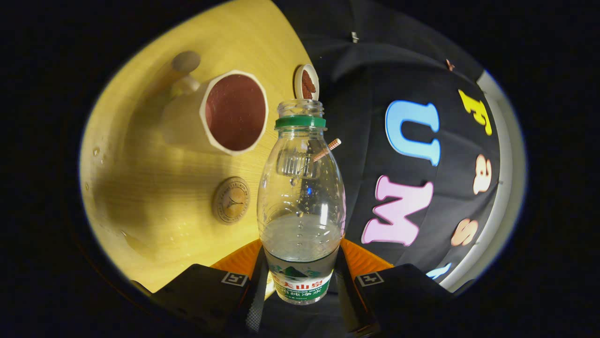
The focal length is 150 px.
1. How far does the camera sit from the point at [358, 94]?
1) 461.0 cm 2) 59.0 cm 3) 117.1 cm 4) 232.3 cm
2
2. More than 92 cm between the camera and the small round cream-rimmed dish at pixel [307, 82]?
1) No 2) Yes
1
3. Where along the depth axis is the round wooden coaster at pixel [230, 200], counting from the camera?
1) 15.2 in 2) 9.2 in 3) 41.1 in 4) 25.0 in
2
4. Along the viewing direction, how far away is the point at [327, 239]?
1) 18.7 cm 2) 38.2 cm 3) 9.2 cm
3
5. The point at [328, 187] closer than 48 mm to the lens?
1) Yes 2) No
2
